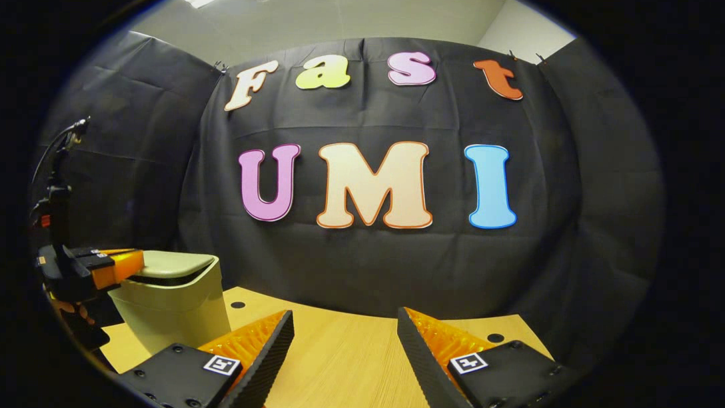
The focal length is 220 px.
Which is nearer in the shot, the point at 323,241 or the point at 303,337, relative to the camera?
the point at 303,337

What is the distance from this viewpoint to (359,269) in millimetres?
639

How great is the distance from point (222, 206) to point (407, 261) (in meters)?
0.726

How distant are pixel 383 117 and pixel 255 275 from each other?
790mm

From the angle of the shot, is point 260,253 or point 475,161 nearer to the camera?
point 475,161

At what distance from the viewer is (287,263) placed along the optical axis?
0.696 meters

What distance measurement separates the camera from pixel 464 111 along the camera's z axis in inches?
24.49

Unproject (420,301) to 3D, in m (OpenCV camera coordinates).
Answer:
(0.185, 0.328, 0.588)

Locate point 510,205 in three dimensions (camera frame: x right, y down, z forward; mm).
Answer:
(450, -11, 556)

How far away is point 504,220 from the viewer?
553 mm

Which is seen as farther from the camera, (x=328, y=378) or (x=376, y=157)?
(x=376, y=157)

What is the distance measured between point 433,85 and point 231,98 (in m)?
0.915

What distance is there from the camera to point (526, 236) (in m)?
0.533

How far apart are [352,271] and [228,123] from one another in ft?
2.970

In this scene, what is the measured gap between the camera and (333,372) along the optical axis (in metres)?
0.321

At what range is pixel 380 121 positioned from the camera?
2.214ft

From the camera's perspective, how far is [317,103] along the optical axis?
0.738 metres

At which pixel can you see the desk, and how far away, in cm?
(347, 383), 28.5 cm
